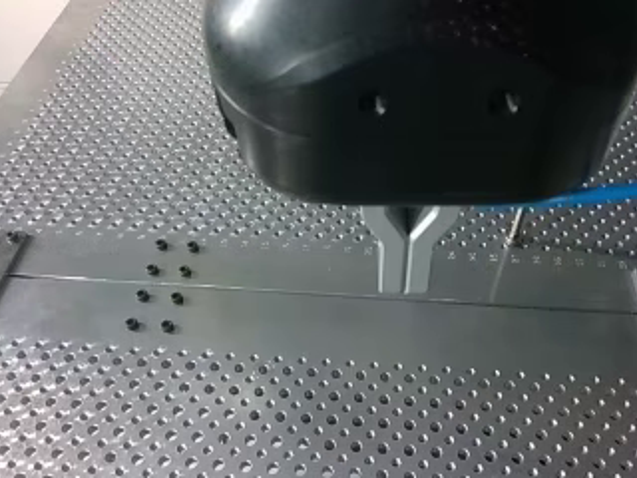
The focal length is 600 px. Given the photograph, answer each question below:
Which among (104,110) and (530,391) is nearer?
(530,391)

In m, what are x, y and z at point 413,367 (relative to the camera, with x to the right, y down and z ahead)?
(0.078, 0.106, 0.493)

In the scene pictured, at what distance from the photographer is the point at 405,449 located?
449 mm

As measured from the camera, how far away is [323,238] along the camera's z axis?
0.59 m

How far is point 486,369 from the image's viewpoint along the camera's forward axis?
1.600 feet

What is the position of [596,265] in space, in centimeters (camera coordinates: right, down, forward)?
(26.1, 2.5, 55.5)

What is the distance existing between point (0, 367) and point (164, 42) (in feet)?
1.60

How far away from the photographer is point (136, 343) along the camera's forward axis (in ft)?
1.70

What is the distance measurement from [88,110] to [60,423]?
1.303 feet

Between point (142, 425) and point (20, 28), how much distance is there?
2.193ft

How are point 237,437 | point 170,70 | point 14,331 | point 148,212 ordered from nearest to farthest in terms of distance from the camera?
point 237,437 < point 14,331 < point 148,212 < point 170,70

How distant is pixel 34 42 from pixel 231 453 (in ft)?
2.20

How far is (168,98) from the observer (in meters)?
0.75

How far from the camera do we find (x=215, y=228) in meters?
0.60

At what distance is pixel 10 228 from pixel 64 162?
99 mm

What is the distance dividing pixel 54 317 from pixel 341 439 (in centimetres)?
27.2

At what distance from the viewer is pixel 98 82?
0.77 metres

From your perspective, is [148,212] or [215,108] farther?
[215,108]

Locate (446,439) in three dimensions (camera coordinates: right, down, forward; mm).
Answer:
(98, 153, 452)

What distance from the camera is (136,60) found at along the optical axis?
2.628ft

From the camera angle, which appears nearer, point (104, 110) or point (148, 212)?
point (148, 212)

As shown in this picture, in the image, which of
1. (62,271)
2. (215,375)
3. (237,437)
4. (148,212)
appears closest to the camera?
(237,437)

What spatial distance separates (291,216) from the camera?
0.61 m
